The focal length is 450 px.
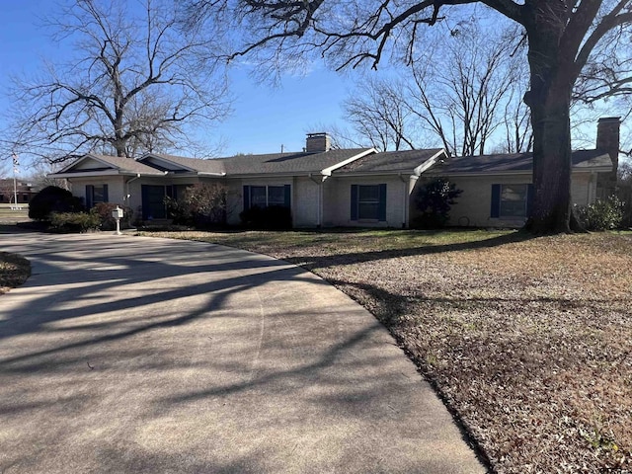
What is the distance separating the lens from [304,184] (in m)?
18.7

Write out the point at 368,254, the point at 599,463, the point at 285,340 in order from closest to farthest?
the point at 599,463 → the point at 285,340 → the point at 368,254

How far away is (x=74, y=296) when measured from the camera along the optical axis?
6566 mm

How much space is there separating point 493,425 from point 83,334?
4.16 meters

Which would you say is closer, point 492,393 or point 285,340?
point 492,393

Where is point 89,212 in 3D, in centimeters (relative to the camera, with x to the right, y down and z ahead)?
(-929, -99, 1836)

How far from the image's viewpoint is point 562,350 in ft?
14.1

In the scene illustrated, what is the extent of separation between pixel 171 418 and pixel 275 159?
19.2 metres

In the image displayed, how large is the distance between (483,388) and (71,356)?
3.67 metres

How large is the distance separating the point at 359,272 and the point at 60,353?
527cm

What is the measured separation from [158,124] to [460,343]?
106 ft

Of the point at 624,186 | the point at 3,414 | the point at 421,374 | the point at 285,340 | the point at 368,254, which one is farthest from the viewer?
the point at 624,186

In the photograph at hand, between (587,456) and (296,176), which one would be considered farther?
(296,176)

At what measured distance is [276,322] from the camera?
532 cm

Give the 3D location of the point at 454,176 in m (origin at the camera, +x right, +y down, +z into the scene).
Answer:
(5.63, -2.46, 18.19)

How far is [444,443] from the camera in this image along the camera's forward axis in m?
2.76

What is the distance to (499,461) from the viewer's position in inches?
101

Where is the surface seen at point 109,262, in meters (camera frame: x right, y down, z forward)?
(-4.49, 0.55, 9.73)

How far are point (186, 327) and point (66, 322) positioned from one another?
1.47m

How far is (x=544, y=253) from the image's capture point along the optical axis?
34.8ft

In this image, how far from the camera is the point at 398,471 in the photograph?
2.47 m

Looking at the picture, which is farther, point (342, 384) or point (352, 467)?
point (342, 384)

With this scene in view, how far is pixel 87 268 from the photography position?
8.99m
